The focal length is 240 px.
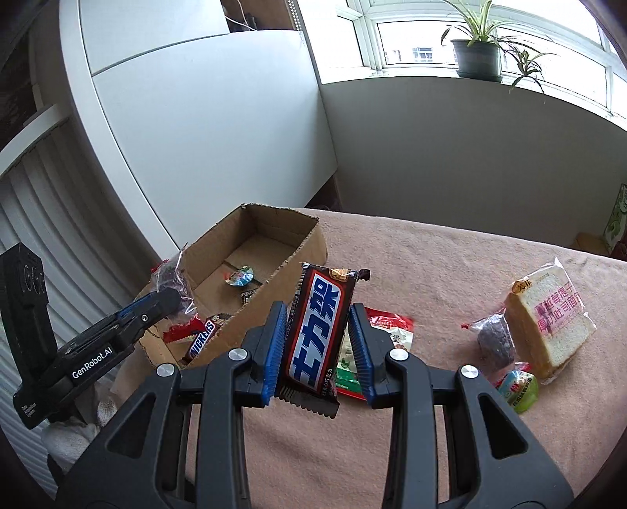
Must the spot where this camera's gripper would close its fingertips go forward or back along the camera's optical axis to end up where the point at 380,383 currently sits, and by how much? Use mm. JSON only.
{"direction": "back", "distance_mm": 62}

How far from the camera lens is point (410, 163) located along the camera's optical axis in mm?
698

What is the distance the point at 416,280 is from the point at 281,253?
0.656 ft

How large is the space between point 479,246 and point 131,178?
1.680 feet

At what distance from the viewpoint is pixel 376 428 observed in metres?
0.161

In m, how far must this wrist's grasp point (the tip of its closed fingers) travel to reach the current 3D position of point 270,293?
0.131

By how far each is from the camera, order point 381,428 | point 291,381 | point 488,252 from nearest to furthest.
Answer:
point 291,381 < point 381,428 < point 488,252

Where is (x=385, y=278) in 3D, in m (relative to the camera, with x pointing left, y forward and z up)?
(-0.087, 0.288, -0.038)

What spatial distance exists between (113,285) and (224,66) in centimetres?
50.6

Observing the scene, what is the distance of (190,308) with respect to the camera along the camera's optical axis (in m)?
0.173

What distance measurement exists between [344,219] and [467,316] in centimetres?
24.2

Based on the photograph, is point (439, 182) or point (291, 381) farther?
point (439, 182)

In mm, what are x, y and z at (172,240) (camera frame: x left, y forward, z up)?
(248, 371, 11)

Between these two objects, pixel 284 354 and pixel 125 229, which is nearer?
pixel 284 354

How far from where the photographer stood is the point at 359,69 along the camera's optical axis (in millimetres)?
1007

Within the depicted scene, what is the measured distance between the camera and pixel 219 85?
0.374m

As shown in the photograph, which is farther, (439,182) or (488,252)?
(439,182)

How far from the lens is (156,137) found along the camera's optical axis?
300 mm

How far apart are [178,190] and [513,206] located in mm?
909

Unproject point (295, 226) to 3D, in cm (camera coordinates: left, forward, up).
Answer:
(2.6, 34.2, 2.9)

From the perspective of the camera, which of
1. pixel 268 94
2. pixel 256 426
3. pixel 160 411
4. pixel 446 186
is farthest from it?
pixel 446 186

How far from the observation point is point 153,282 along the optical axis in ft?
0.598

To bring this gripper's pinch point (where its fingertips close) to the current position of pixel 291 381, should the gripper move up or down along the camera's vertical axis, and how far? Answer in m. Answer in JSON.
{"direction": "down", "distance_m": 0.023}

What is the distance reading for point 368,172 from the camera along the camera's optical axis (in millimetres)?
798

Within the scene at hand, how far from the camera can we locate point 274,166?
569 mm

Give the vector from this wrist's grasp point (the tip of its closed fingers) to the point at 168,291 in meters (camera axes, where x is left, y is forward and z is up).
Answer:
(0.115, 0.032, 0.002)

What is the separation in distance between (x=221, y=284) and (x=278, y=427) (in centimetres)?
22.7
